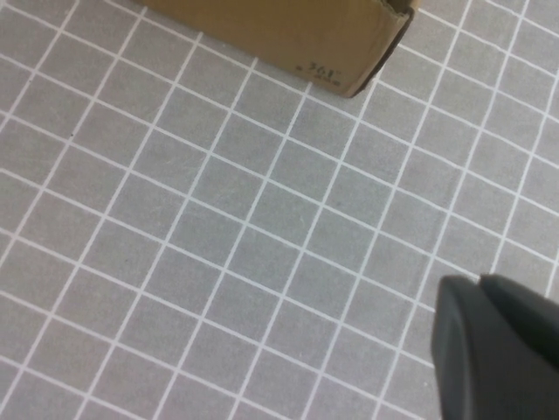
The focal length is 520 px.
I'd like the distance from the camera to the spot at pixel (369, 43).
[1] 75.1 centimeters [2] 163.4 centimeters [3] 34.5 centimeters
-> 3
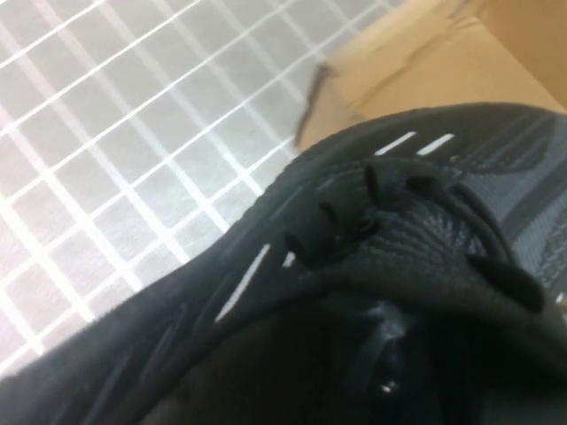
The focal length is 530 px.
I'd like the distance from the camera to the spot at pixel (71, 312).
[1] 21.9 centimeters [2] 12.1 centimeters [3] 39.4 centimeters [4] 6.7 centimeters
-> 3
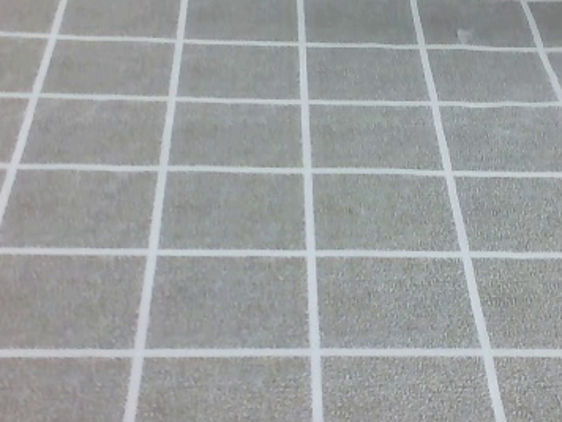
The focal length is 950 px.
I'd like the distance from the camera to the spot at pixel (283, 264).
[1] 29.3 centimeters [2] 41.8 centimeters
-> 1
